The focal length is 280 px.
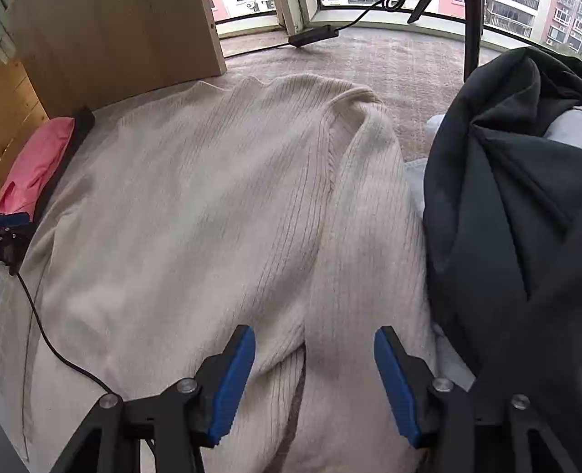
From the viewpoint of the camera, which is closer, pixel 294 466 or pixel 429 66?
pixel 294 466

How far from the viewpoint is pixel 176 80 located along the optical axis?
0.350 m

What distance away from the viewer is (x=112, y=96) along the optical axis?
38.4 cm

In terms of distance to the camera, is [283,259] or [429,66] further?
[429,66]

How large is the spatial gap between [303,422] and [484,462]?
4.59 inches

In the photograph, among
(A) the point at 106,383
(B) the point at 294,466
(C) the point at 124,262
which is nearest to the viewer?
(B) the point at 294,466

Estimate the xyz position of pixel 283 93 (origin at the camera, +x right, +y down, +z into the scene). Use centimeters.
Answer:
(-1.0, -15.0, 26.6)

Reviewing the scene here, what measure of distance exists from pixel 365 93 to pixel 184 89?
26.3 centimetres

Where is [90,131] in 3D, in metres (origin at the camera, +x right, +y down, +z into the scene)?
(-0.363, -0.194, 0.382)

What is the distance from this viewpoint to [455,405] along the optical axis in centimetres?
5.7

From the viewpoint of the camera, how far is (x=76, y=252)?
26.1 centimetres

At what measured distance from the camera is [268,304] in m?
0.175

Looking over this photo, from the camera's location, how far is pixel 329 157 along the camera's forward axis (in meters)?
0.210

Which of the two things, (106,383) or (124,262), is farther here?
(124,262)

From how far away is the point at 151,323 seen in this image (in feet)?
0.654

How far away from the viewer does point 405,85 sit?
0.841ft

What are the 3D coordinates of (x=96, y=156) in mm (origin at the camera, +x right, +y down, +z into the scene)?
(-294, -124, 334)

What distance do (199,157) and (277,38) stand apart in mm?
258

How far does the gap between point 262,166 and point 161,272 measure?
4.86 inches

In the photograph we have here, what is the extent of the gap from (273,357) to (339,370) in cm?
4.1

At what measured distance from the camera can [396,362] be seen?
84mm

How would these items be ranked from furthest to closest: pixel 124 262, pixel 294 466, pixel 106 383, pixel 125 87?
1. pixel 125 87
2. pixel 124 262
3. pixel 106 383
4. pixel 294 466
